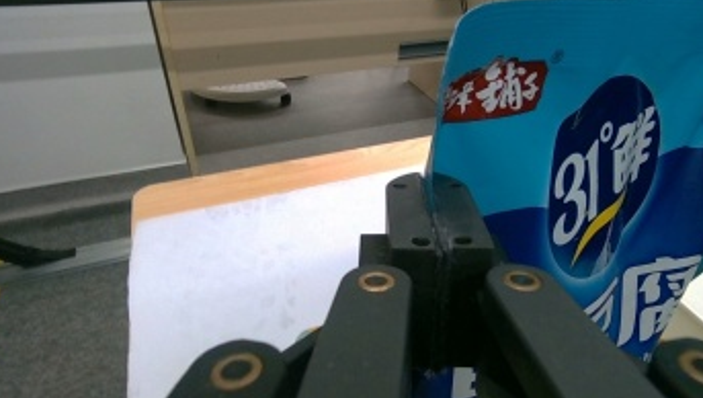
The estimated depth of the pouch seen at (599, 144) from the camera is 14 cm.
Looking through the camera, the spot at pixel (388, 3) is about 149 cm away.
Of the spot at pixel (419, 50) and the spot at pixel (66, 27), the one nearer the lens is the spot at pixel (66, 27).
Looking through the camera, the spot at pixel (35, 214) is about 143 cm away.
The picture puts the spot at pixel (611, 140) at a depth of 14 cm.
